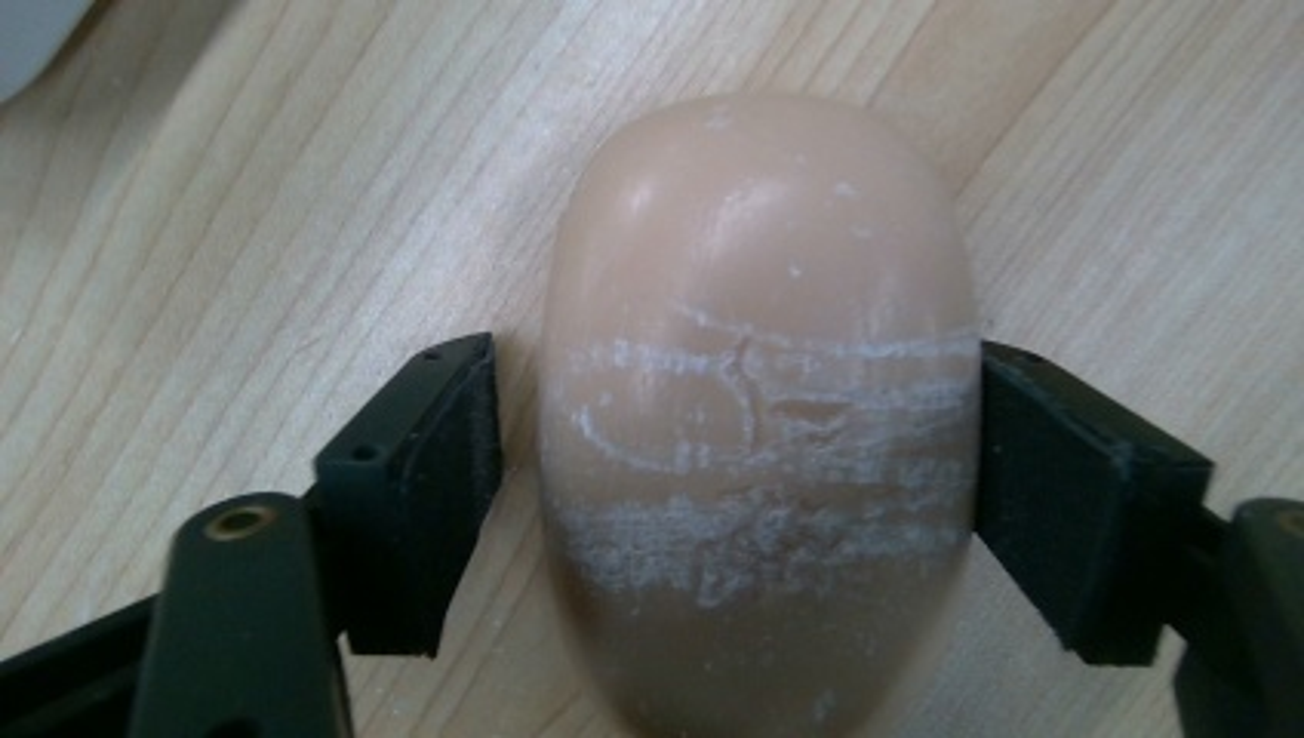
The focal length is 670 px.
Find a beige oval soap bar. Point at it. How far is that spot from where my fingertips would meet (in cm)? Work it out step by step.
Where the fingertips would meet: at (709, 413), depth ≈ 11.4 cm
Beige oval soap bar: at (758, 398), depth ≈ 6.8 cm
Forward = object depth - fingertip depth = 6.8 - 11.4 = -4.6 cm
Right of the fingertips ≈ 0.1 cm
Down from the fingertips ≈ -0.5 cm
Straight-line distance = √(forward² + right² + down²) = √((-4.6)² + 0.1² + (-0.5)²) = 4.6 cm
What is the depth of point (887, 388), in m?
0.07
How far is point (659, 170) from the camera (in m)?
0.07
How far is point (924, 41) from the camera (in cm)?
9.8
